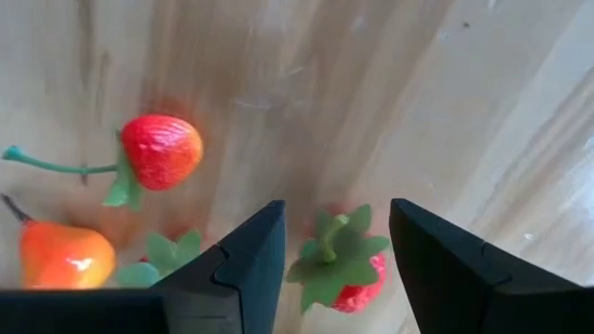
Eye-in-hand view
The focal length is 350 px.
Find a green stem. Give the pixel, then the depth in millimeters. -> (x=66, y=168), 131 millimetres
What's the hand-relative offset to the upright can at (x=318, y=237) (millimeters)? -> Upright can not visible
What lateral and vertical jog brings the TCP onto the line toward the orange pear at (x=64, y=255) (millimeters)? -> Left by 101 millimetres, down by 26 millimetres
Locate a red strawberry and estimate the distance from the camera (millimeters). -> (x=349, y=284), 114 millimetres
